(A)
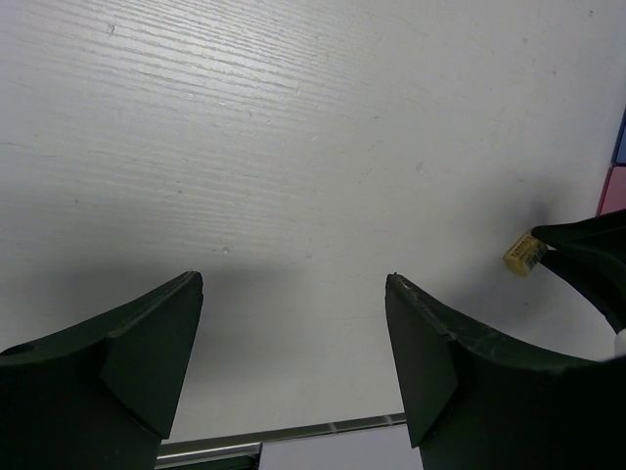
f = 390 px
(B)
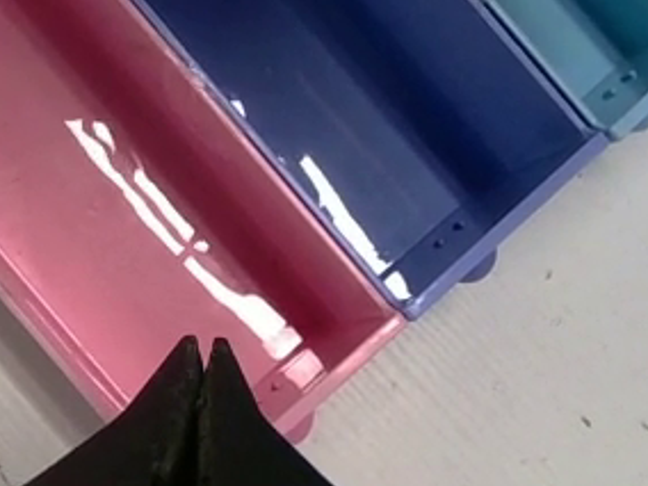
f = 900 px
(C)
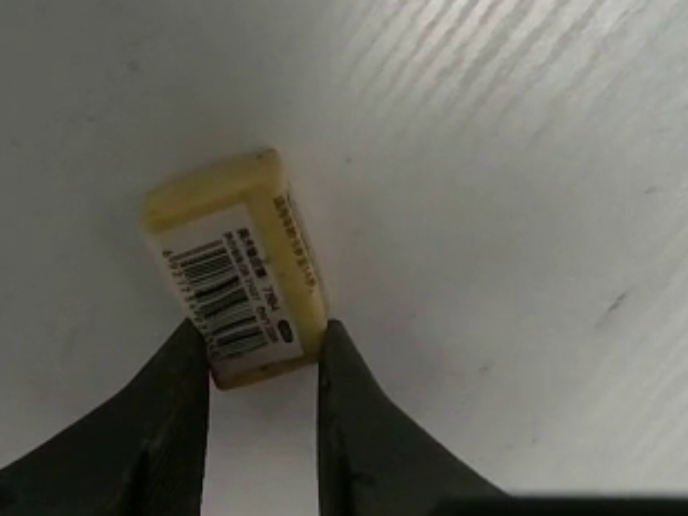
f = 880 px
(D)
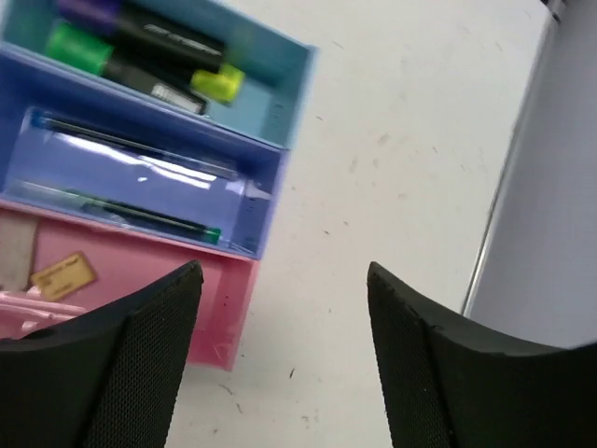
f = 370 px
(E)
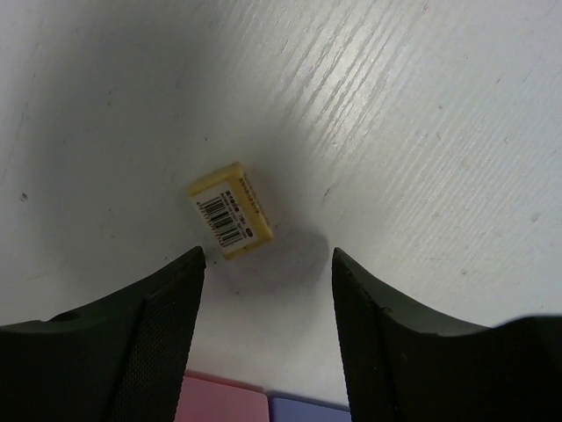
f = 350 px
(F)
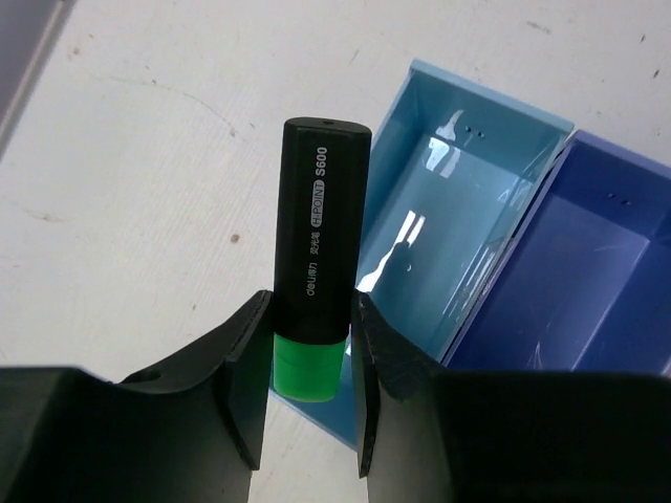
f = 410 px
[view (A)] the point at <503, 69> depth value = 27 cm
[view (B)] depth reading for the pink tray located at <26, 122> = 28 cm
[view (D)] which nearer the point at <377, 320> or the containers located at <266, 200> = the point at <377, 320>
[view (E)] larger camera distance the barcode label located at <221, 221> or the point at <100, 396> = the barcode label located at <221, 221>
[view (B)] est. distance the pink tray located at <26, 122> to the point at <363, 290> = 13 cm
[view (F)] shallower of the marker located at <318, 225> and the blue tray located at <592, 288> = the marker
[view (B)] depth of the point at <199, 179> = 29 cm
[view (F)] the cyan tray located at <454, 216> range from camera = 24 cm
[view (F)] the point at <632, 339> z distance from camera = 19 cm
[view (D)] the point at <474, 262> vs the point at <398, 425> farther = the point at <474, 262>
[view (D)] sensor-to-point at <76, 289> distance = 26 cm
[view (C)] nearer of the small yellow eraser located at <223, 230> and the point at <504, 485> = the small yellow eraser located at <223, 230>
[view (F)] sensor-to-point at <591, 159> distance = 18 cm
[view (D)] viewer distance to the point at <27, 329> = 20 cm
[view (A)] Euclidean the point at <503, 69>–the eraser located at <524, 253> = 15 cm
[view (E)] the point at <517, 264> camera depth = 17 cm
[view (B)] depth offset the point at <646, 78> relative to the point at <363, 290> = 4 cm
